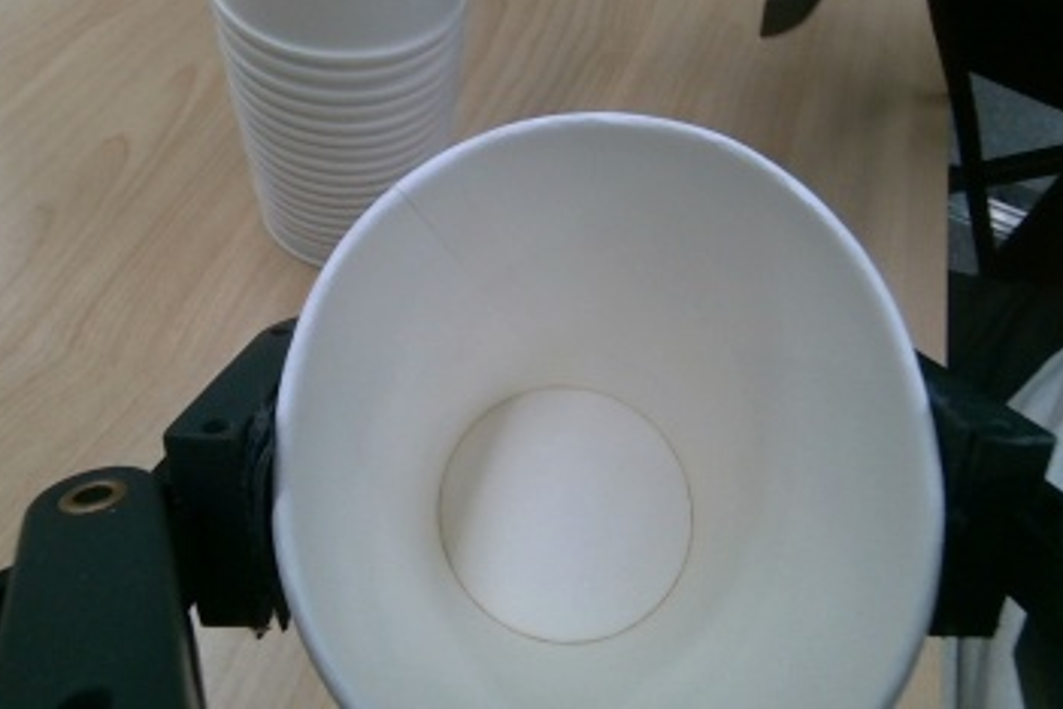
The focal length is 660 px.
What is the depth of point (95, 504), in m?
0.065
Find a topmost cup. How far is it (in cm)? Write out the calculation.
Location: (331, 22)
Opposite edges: (237, 24), (452, 24)
Apparent span = 452 − 237 = 215 px
Physical span ≈ 5.7 cm
Distance from the camera = focal length × physical span / apparent span = 660 × 5.7 / 215 = 17.5 cm
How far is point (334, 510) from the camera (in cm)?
8.2
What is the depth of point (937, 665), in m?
0.212
